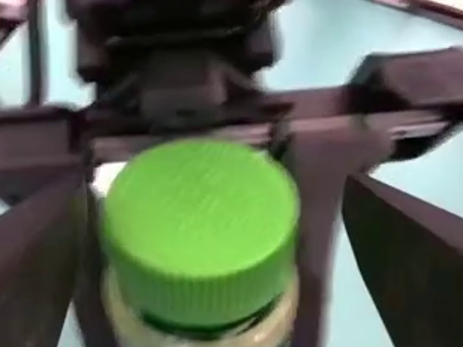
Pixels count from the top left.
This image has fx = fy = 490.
How much is the width of the round green cap at (200, 214)? Tell me briefly. -> Something like 40mm.
What's the camera's distance to the round green cap at (200, 214)? Tell me briefly. -> 102mm or so.
